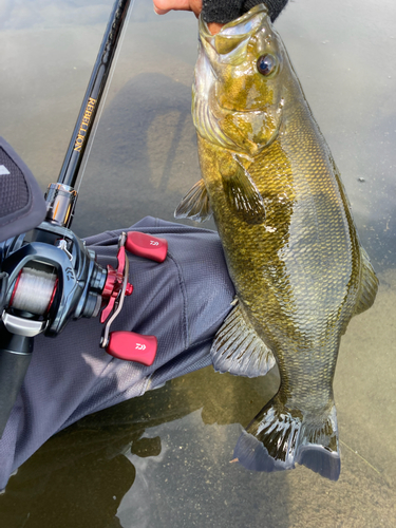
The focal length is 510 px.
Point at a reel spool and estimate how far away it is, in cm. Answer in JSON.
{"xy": [34, 290], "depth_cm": 34.9}
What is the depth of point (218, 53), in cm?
46.9
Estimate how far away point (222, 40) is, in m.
0.46
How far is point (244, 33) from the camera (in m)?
0.46
